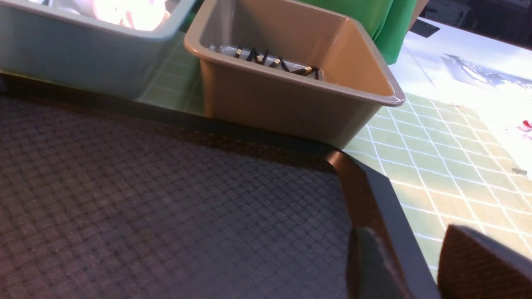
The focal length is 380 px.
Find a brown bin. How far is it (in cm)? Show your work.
Pixel: (268, 99)
Edges: (184, 43), (404, 95)
Apparent size = sqrt((404 - 184)^2 + (95 - 43)^2) = 226 px
Real size: about 22.4 cm
Depth = focal length * real size / apparent size = 380 * 22.4 / 226 = 37.7 cm
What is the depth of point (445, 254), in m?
0.10
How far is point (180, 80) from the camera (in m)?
0.50
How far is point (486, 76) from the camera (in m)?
0.85
